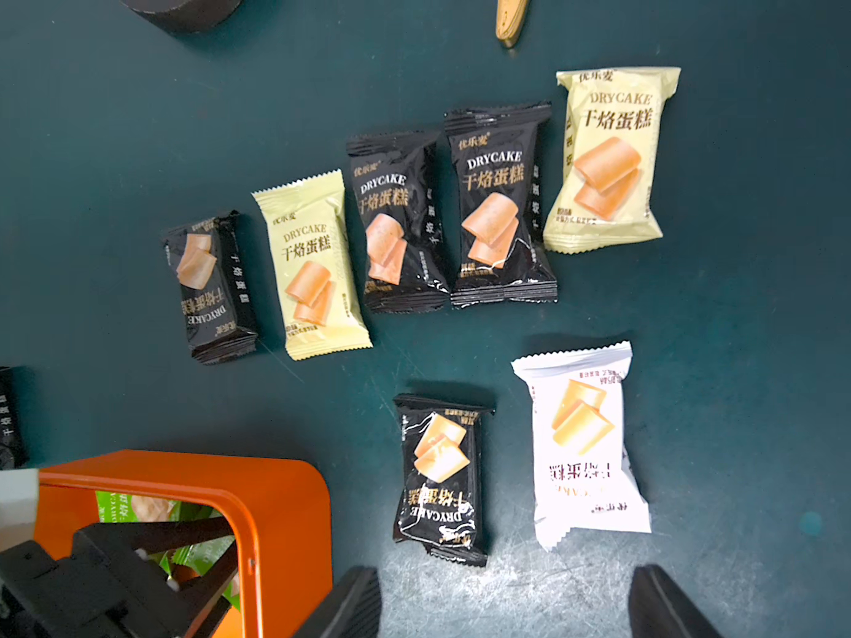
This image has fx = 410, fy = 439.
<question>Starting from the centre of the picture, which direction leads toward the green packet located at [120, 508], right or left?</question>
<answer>left</answer>
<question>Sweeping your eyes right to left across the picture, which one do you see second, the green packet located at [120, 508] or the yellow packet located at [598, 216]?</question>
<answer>the green packet</answer>
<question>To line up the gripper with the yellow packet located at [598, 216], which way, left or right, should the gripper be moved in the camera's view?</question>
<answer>right</answer>
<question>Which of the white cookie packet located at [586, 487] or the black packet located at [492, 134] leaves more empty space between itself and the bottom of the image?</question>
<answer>the black packet</answer>
